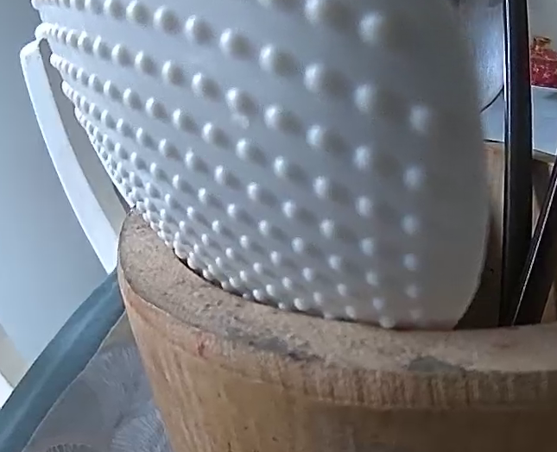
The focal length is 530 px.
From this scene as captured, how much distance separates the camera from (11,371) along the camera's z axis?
0.330 metres

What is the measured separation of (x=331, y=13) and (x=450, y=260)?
24 millimetres

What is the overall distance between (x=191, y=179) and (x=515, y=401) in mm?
36

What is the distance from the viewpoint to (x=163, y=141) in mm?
50

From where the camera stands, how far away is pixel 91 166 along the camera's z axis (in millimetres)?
437

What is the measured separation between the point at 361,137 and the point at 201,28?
0.049 feet

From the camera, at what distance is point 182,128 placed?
0.047m

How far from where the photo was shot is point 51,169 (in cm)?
99.5

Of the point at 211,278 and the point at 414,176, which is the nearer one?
the point at 414,176

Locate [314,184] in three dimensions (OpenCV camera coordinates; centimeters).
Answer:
(0.3, -0.3, 4.2)

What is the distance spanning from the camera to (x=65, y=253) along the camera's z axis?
104.6 centimetres

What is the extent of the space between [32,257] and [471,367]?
1.039m

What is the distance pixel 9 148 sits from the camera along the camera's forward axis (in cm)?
88.2

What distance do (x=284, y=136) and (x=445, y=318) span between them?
24 mm

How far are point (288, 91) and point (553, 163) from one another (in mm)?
70

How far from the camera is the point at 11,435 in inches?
7.52

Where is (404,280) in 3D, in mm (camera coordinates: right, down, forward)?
(11, 5, 46)

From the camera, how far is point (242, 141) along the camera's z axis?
0.043 m

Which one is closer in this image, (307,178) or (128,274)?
(307,178)

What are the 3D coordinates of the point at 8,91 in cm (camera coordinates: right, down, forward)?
(-49.6, -26.0, 85.9)
